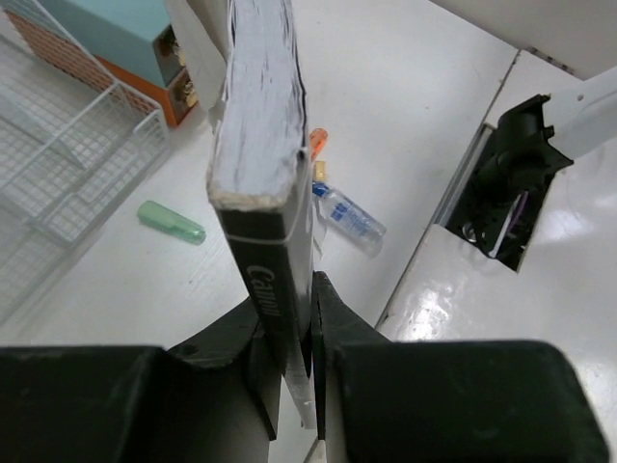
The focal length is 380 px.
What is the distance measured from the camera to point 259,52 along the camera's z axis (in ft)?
0.19

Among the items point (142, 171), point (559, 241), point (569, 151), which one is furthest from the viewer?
point (559, 241)

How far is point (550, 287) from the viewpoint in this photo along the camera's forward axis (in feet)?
1.66

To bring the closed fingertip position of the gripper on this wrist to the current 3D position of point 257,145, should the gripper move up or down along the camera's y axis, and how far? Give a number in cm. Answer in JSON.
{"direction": "up", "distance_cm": 2.8}

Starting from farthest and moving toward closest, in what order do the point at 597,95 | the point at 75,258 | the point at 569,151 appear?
the point at 75,258
the point at 569,151
the point at 597,95

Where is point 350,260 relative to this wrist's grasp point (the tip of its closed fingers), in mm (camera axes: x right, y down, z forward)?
(56, 14, 335)

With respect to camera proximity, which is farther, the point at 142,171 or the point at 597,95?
the point at 142,171

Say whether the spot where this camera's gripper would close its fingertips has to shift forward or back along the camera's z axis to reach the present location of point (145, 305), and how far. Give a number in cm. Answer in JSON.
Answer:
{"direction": "forward", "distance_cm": 28.3}

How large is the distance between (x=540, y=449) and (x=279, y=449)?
429 mm

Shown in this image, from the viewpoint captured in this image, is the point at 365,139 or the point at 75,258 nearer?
the point at 75,258

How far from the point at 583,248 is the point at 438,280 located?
0.23 m

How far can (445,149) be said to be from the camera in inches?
22.28

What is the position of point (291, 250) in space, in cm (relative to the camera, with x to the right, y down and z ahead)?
(-0.3, 0.2, 5.9)

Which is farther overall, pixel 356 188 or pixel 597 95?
pixel 356 188

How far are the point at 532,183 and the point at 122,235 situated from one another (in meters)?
0.50

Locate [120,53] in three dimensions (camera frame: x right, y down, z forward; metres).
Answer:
(-0.215, -0.206, 0.419)

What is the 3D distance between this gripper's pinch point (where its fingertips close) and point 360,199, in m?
0.38

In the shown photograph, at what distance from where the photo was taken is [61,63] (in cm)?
49.5

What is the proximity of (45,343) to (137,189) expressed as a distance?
0.20 meters

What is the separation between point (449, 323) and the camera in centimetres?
47.1

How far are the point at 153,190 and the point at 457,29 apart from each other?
58.0cm

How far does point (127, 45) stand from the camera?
0.40m

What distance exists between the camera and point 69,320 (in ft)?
1.36

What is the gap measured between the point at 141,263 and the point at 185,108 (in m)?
0.21

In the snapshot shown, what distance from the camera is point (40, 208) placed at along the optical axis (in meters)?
0.45

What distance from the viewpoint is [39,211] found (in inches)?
17.80

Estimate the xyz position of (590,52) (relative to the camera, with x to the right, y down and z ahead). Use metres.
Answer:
(0.462, -0.305, 0.619)
